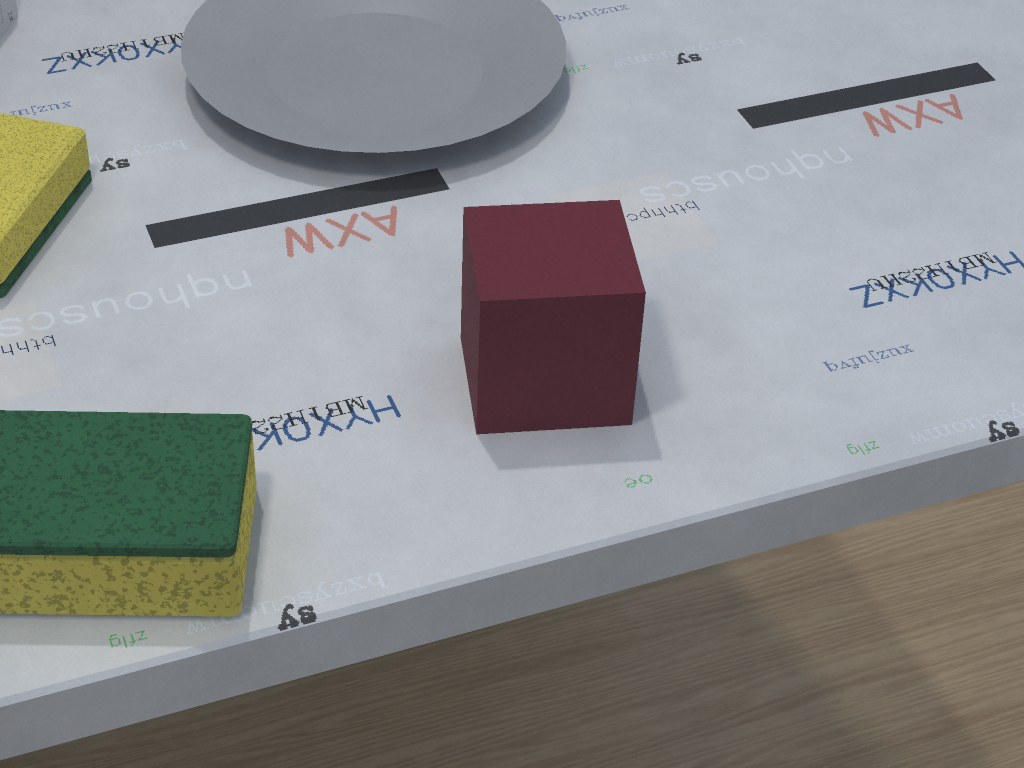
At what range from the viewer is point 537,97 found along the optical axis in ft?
2.799

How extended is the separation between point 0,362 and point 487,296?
200 mm

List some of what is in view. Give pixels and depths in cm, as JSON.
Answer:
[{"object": "block", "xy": [550, 316], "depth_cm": 67.7}]

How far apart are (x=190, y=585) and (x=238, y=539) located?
2.2 centimetres

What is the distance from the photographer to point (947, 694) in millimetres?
1580

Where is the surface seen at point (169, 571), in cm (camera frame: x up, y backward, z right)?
(-6.2, -62.1, -11.2)

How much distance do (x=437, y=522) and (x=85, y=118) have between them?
0.301m

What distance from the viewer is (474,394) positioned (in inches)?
27.89

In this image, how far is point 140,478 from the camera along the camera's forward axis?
636 millimetres

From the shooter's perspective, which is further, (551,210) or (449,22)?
(449,22)

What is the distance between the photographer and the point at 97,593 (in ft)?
2.060

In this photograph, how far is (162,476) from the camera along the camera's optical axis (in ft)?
2.091

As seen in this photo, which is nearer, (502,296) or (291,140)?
(502,296)

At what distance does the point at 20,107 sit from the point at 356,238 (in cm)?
18.4

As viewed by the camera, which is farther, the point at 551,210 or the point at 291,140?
the point at 291,140

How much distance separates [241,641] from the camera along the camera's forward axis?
63.3 cm

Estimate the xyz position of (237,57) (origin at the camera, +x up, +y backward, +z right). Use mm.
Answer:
(153, -884, -128)

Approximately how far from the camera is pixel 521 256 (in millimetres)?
688
